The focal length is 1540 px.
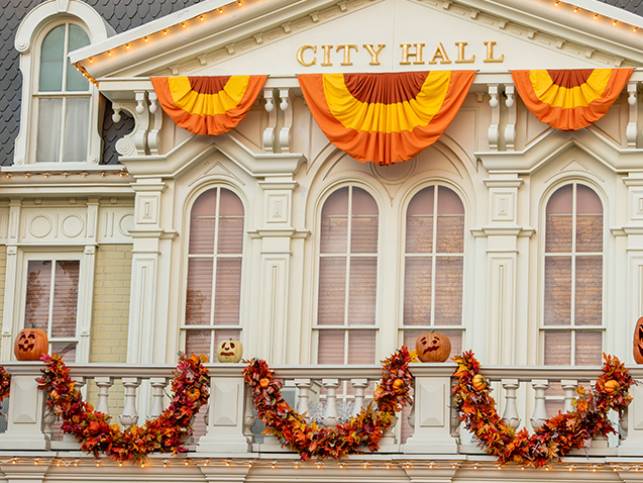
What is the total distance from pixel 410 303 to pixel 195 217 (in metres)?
3.17

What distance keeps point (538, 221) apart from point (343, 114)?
2895mm

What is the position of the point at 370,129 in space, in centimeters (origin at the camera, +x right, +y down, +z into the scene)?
(64, -145, 2002)

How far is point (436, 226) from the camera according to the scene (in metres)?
20.4

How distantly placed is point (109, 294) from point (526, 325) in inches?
237

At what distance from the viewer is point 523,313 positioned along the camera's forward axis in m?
19.7

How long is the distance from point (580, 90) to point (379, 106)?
2.60 m

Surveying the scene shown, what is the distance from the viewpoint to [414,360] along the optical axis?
58.7ft

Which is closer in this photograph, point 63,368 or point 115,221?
point 63,368

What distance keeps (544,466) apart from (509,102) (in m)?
5.04

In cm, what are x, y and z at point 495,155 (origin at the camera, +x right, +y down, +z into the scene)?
(226, -112, 2007)

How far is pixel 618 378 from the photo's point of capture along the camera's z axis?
17230mm

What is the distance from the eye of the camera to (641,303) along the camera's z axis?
19.3m

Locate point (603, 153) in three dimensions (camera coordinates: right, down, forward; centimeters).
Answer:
(364, -114, 1990)

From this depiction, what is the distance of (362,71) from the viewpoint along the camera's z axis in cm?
2048

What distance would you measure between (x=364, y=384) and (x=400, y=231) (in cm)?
301

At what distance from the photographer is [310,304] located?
2038 centimetres

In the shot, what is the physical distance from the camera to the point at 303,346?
20246 millimetres

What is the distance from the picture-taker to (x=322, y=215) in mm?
20654
